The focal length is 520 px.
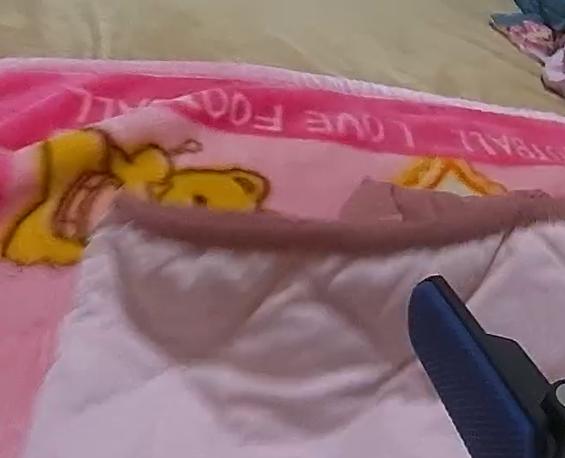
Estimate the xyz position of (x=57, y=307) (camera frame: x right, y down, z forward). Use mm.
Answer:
(-152, 58, 335)

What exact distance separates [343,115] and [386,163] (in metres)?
0.088

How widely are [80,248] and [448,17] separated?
921mm

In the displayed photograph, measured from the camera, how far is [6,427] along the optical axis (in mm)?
264

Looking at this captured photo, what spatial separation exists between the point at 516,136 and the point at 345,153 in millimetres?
251

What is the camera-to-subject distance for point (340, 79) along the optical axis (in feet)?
2.095

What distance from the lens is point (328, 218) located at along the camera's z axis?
0.452 metres

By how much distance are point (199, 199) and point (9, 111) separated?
22.6 centimetres

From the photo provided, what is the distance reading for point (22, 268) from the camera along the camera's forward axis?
35.0cm

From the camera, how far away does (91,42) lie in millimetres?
665

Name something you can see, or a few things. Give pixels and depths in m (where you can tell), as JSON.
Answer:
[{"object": "bed cover", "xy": [194, 0], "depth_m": 0.843}, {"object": "quilted jacket", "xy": [279, 416]}]

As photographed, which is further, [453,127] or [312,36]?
[312,36]

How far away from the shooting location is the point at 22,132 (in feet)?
1.459

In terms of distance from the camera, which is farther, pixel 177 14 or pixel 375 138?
pixel 177 14

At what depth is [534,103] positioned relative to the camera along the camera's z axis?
2.434 ft

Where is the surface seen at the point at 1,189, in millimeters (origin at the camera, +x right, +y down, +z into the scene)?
(-223, -26, 375)

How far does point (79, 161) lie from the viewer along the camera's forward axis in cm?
42.3

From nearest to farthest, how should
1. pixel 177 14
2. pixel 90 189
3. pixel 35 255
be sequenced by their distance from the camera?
pixel 35 255, pixel 90 189, pixel 177 14
